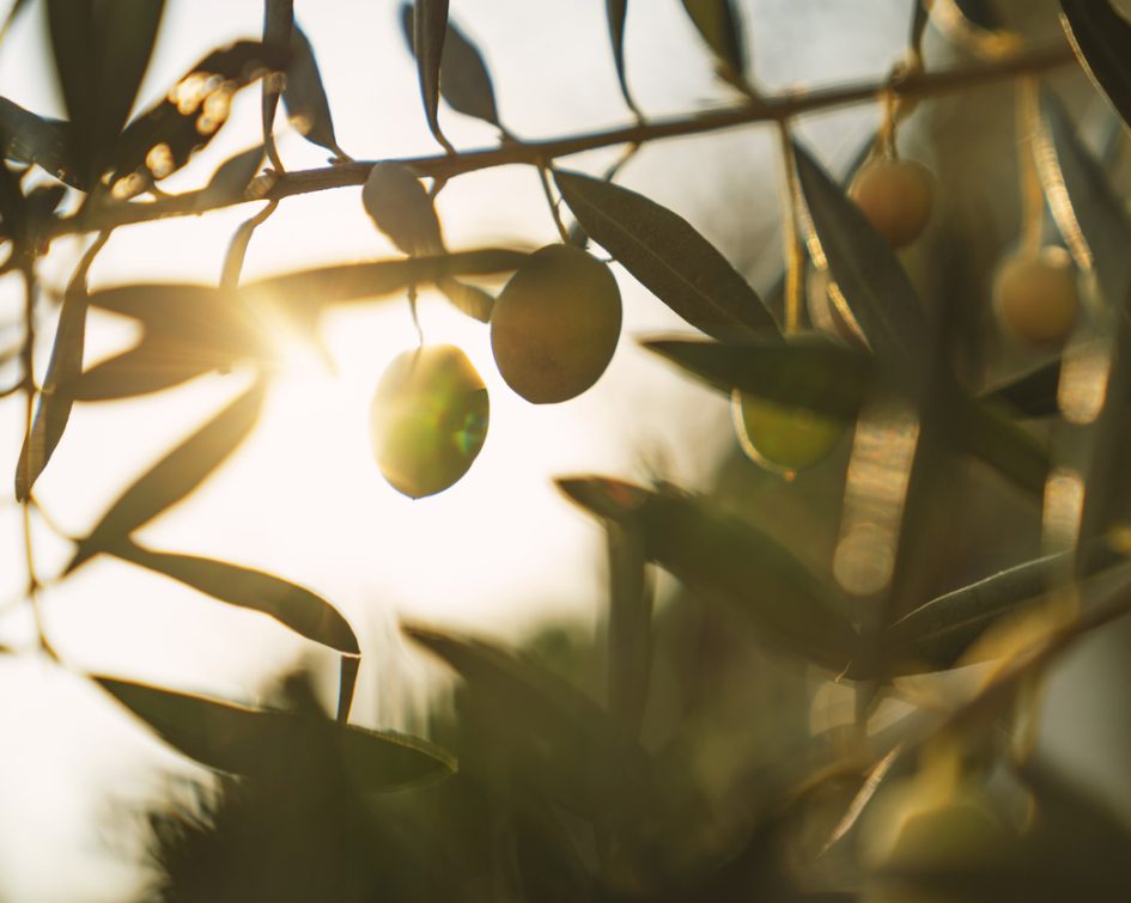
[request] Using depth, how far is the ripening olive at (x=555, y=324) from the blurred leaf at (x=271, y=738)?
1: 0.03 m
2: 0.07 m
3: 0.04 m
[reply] 2: 0.07 m
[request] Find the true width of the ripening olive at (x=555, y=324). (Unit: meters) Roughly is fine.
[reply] 0.02 m
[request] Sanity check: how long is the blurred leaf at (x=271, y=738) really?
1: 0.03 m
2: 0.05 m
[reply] 2: 0.05 m
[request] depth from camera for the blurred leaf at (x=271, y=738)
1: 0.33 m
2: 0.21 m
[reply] 2: 0.21 m
